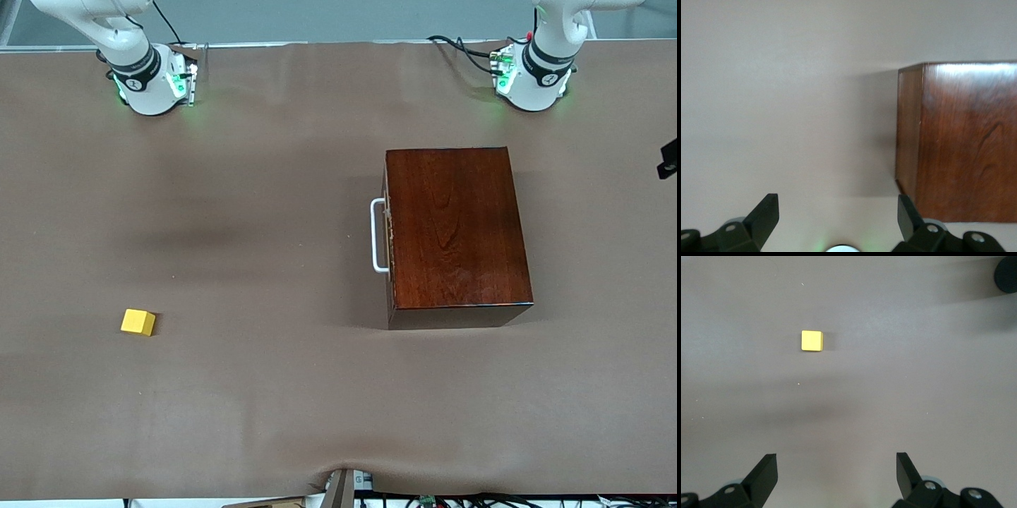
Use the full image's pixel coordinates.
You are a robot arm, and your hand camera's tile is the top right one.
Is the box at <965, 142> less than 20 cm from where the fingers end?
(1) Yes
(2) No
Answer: (2) No
